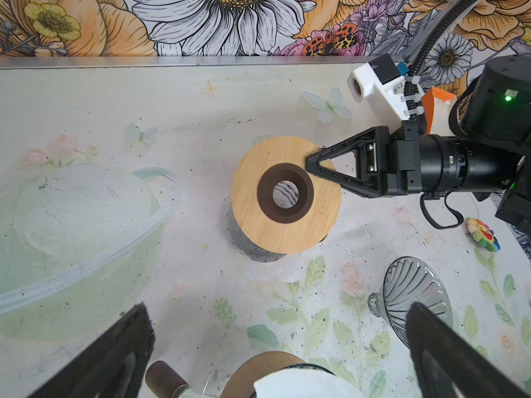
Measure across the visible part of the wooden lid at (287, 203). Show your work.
True span: about 12.5 cm
Opposite edges: (256, 146), (312, 246)
Span in the image = sqrt((312 - 256)^2 + (246 - 146)^2) = 115 px
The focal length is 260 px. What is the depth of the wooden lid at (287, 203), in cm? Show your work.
Depth = focal length * true span / span in the image = 260 * 12.5 / 115 = 28.3 cm
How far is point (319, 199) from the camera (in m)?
0.30
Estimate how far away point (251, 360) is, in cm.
22.5
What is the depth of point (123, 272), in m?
0.32
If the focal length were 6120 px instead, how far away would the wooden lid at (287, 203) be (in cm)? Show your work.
Depth = focal length * true span / span in the image = 6120 * 12.5 / 115 = 665.2 cm
